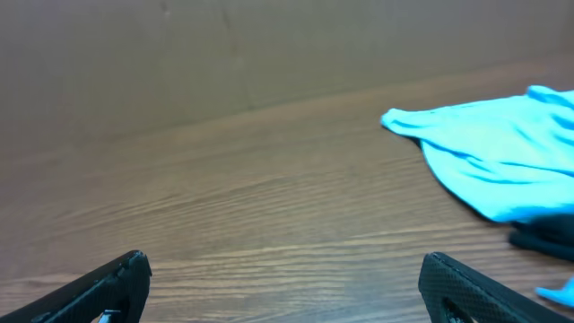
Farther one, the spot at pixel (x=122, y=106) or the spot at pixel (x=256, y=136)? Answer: the spot at pixel (x=122, y=106)
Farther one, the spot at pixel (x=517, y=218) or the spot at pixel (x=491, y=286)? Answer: the spot at pixel (x=517, y=218)
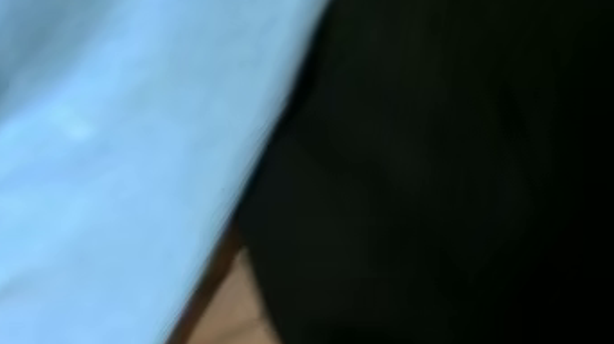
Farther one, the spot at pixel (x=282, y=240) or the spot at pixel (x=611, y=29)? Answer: the spot at pixel (x=282, y=240)
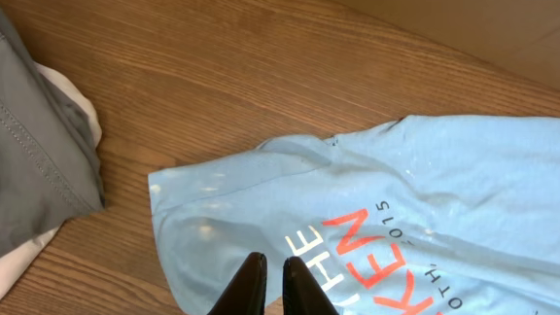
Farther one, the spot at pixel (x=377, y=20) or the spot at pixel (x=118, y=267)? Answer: the spot at pixel (x=377, y=20)
